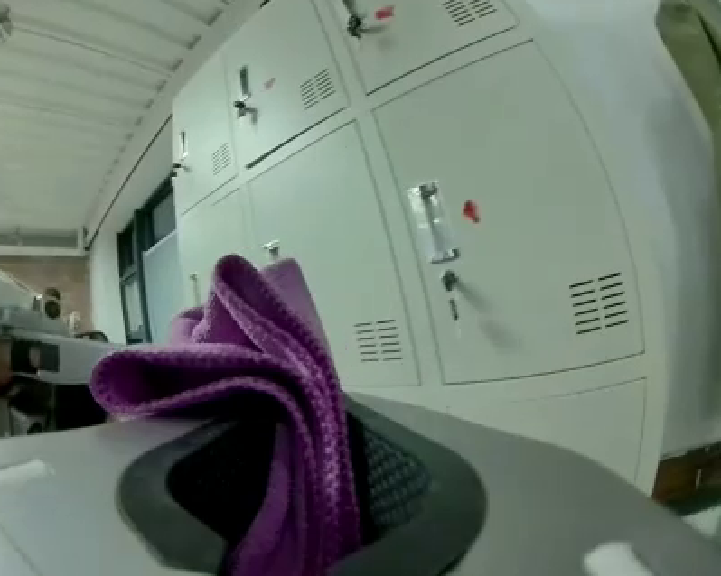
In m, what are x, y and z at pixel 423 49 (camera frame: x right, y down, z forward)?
(0.115, -0.366, 0.338)

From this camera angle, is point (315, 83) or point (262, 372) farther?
point (315, 83)

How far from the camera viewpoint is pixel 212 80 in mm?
561

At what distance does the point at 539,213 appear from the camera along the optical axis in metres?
0.312

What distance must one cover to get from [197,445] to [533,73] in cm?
48.8

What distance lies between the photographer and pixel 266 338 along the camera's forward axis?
0.089 metres

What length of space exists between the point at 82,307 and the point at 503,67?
5.294 m

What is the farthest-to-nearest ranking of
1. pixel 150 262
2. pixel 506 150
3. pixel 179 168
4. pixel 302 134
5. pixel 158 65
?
pixel 150 262, pixel 158 65, pixel 179 168, pixel 302 134, pixel 506 150

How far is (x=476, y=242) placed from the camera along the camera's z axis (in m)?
0.349

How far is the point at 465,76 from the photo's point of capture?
322 millimetres

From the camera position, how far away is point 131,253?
2.874 meters

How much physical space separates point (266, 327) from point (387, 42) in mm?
509

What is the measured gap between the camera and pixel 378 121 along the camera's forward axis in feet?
1.265

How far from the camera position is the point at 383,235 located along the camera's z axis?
1.321ft

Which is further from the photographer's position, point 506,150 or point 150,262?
point 150,262

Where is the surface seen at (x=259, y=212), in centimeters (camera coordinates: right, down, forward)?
(-20.2, -15.3, 50.9)

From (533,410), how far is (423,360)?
6.47 inches

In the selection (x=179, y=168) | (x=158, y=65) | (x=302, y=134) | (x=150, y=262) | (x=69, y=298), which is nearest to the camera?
(x=302, y=134)

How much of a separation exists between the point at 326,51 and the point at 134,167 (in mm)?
2598

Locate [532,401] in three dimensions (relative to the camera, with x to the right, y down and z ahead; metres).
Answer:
(0.228, 0.151, 0.333)

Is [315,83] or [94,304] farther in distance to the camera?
[94,304]

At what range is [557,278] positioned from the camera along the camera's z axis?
311 millimetres

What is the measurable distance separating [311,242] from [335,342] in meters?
0.174
